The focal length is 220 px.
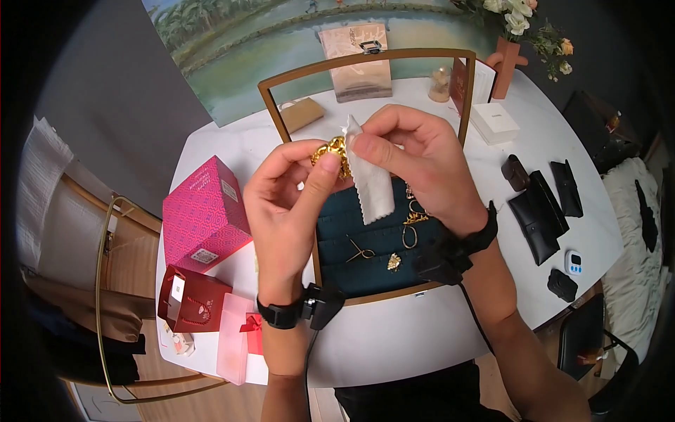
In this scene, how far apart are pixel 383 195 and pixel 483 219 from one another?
0.096m

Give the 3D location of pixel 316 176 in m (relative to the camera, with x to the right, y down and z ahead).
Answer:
(-0.023, -0.029, 0.153)

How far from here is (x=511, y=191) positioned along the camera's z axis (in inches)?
16.06

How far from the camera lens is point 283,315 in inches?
8.15

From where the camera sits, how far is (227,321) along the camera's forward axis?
15.00 inches

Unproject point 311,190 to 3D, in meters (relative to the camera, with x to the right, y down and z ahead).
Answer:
(-0.026, -0.020, 0.151)

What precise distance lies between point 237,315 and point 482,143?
28.67 inches

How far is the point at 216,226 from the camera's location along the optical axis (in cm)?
36.7

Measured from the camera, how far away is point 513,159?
1.265 ft

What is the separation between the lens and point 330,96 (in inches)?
24.24

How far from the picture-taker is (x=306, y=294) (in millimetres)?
233

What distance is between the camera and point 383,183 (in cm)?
18.3

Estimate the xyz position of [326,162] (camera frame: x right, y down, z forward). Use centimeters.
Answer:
(-1.6, -4.0, 15.2)

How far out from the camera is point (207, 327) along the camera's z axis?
354mm
